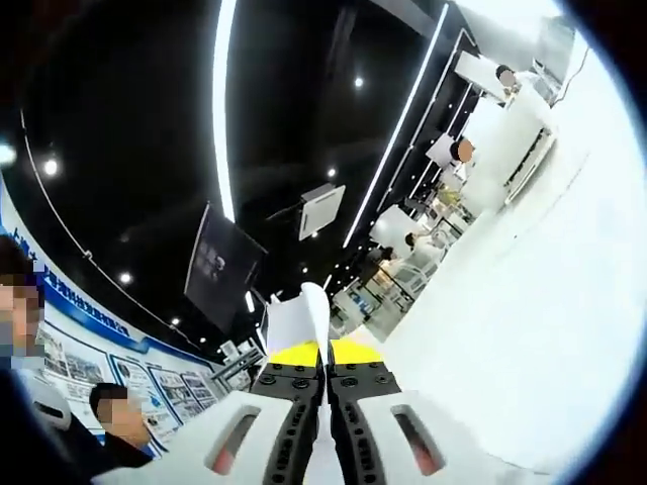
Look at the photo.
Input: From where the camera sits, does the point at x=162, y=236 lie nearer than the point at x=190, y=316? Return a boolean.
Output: True
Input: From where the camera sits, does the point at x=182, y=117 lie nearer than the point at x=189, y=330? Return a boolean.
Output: True
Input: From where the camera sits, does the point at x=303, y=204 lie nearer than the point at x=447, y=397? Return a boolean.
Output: False
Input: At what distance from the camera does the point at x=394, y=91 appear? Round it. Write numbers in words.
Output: Two hundred eighty-nine centimetres
